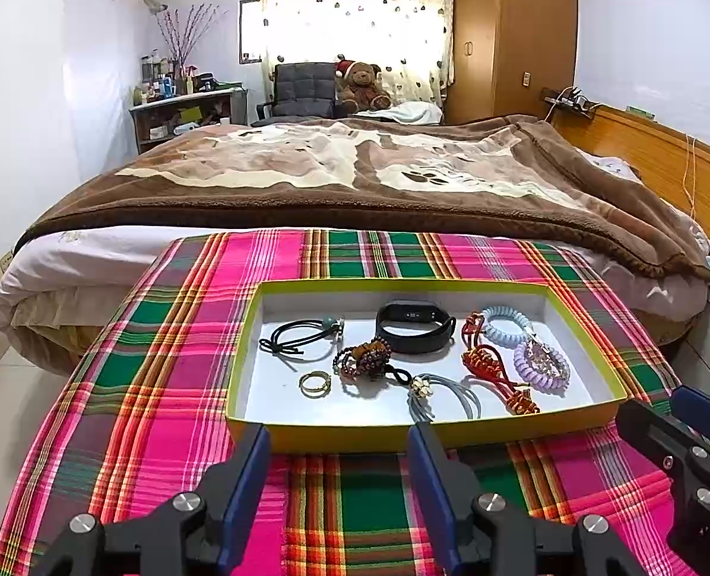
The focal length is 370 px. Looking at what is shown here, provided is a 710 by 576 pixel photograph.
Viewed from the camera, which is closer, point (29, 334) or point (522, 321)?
point (522, 321)

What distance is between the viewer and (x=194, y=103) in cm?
213.7

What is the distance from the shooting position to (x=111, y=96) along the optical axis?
1643 millimetres

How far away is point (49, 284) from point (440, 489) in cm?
71.8

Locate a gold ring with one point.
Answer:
(314, 384)

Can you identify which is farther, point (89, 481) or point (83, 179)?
point (83, 179)

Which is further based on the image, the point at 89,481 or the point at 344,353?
the point at 344,353

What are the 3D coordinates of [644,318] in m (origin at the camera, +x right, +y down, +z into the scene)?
(0.689, 0.042, 0.663)

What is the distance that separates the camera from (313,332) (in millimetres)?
300

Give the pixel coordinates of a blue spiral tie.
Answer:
[506, 324]

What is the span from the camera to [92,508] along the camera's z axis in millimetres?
147

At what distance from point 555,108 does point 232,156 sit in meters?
1.769

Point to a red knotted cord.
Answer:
(491, 366)

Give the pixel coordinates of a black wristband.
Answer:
(414, 324)

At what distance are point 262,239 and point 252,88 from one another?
2451 millimetres

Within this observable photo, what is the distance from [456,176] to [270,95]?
1.922m

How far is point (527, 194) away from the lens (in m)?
0.861

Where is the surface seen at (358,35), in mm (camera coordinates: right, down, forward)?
(53, -1843, 2189)

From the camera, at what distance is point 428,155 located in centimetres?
123.6

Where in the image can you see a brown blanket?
(373, 179)

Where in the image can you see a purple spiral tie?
(542,363)

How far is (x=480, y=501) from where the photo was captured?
7.1cm

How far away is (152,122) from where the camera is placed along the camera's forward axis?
6.852 feet
